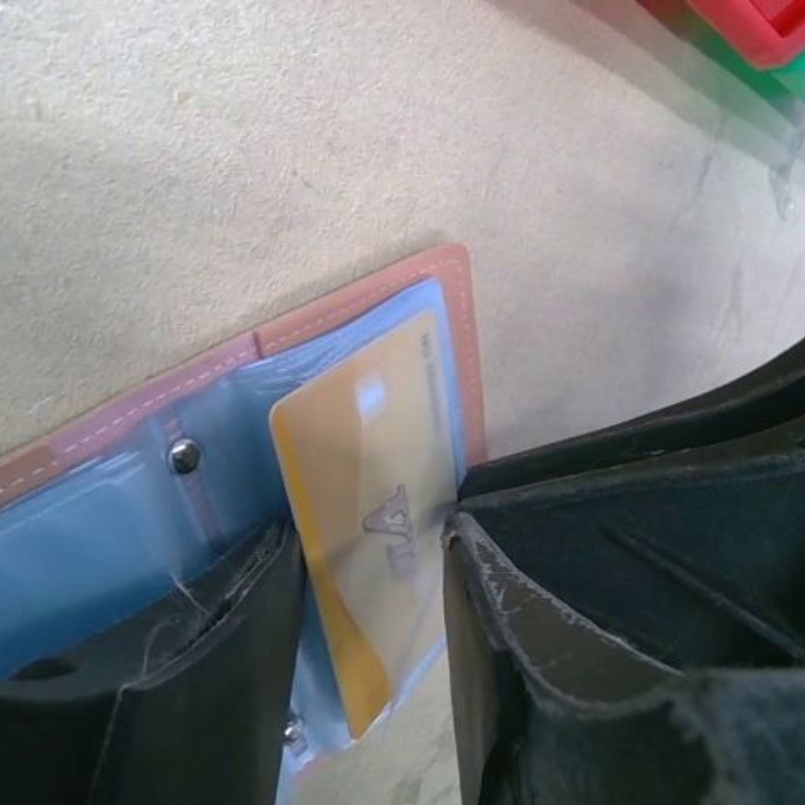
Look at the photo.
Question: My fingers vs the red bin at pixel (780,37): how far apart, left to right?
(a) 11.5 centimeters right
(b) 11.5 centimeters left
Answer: a

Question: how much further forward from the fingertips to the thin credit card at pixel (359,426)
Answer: 2.1 centimeters

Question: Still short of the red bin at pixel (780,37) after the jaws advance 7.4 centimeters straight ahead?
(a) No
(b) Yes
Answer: b

